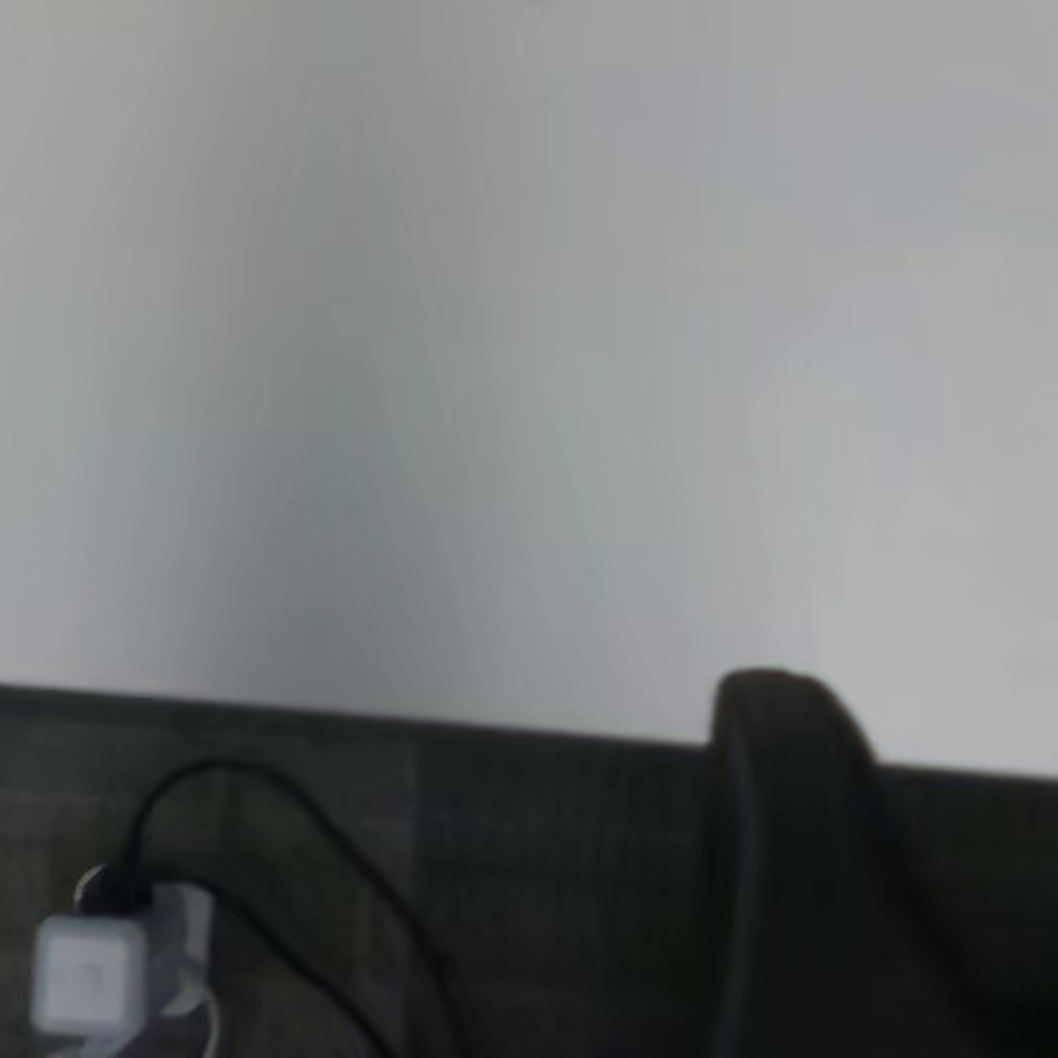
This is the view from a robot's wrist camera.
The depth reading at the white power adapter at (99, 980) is one thousand one hundred ninety-five millimetres.
